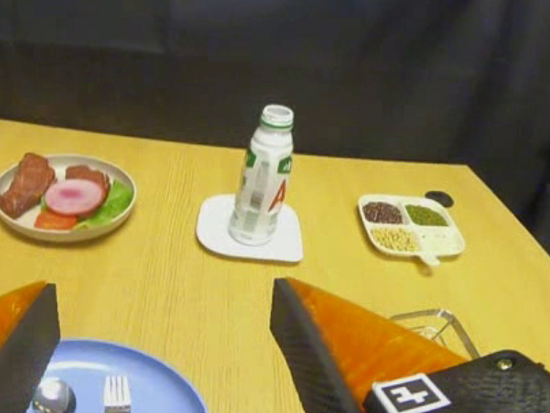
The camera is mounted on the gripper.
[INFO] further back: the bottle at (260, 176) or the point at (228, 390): the bottle at (260, 176)
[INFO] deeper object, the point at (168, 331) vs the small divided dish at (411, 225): the small divided dish at (411, 225)
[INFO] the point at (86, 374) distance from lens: 358 mm
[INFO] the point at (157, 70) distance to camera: 711 mm
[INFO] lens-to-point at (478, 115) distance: 822 mm
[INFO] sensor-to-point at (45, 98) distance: 731 mm
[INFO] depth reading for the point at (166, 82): 728 mm
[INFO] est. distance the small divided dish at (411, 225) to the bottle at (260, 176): 277 mm
